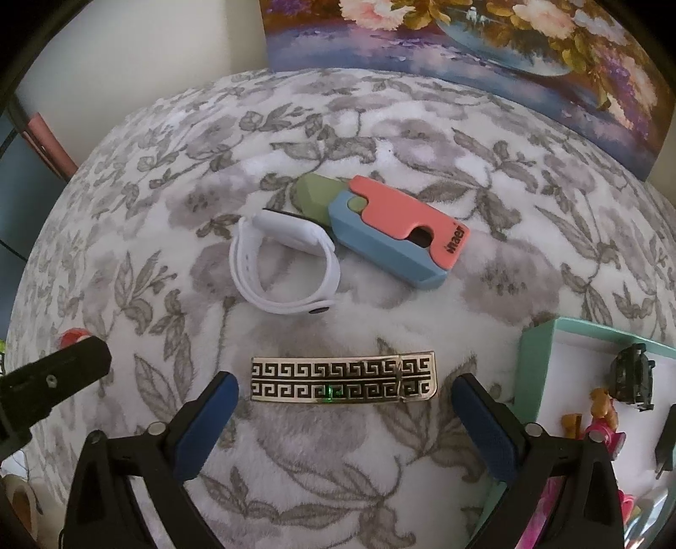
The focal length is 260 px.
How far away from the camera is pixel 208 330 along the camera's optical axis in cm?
13.1

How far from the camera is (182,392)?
11.9 cm

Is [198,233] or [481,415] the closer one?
[481,415]

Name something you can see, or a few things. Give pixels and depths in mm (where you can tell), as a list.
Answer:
- white watch band (285,270)
- flower painting (485,38)
- gold Greek-key patterned bar (342,376): 110 mm
- teal box (537,338): 94 mm

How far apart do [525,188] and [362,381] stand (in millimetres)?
176

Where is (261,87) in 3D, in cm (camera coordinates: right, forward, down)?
(-10.4, 23.8, -26.8)

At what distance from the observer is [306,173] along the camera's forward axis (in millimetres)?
163

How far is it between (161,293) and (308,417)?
0.125 metres

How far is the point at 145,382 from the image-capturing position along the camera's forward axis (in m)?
0.123

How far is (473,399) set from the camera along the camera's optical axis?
0.087 metres

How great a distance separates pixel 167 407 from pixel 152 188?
20.4cm

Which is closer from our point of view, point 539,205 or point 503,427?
point 503,427

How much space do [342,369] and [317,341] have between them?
20 mm

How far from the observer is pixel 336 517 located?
9.1 cm

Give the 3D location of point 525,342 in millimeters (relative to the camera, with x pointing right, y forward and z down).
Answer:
(91, 105, 22)

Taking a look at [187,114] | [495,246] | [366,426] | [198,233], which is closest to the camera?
[366,426]

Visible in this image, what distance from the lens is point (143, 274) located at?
0.495 ft

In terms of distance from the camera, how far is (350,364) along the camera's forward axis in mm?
111
